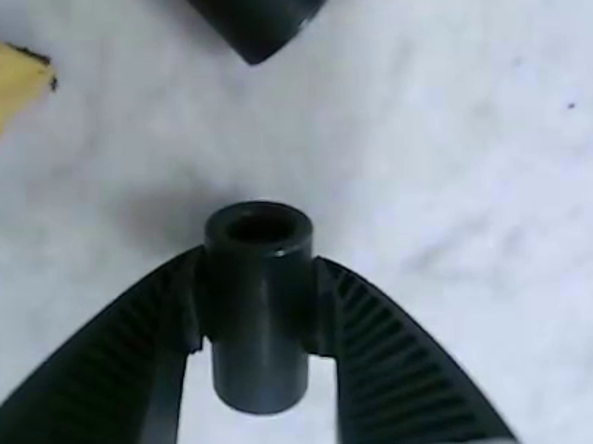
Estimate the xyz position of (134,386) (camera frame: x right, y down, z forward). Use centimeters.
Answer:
(-2.2, 2.3, 9.2)

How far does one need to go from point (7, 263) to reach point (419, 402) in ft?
0.256

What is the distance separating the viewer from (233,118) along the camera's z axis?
117 millimetres

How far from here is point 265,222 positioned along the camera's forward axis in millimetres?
115

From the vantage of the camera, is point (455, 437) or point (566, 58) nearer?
point (455, 437)

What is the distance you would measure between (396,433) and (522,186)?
2.49 inches

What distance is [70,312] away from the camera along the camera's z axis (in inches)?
5.03

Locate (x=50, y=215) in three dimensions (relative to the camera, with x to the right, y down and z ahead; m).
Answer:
(-0.045, -0.001, 0.119)

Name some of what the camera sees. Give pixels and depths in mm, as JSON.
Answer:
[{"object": "upright black sleeve", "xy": [259, 340], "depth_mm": 112}]

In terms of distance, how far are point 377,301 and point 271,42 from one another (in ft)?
0.149

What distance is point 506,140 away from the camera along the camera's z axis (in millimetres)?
127

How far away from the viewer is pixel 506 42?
0.391ft

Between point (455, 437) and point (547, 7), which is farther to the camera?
point (547, 7)

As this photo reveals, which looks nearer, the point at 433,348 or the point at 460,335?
the point at 433,348

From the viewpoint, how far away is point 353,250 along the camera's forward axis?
0.431ft

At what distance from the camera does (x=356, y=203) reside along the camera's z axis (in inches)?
5.03

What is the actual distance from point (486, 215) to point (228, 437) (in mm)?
71

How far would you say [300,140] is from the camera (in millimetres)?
121
